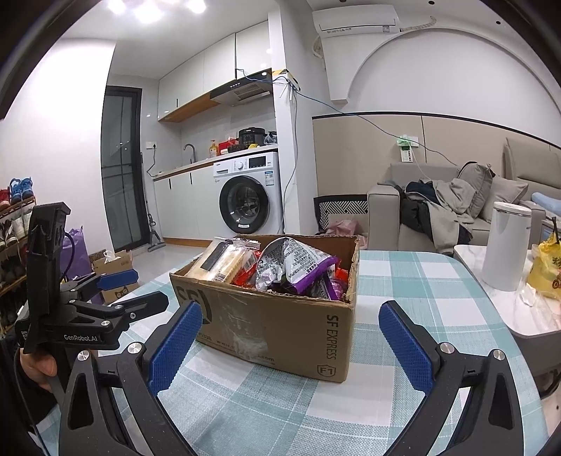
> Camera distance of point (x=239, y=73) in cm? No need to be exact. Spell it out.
one hundred seventy-two centimetres
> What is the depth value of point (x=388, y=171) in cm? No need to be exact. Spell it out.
two hundred seven centimetres
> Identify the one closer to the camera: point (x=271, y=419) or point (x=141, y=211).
point (x=271, y=419)
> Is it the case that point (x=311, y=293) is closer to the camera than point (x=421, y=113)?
yes
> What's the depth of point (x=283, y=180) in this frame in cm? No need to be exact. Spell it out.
one hundred eighty-eight centimetres
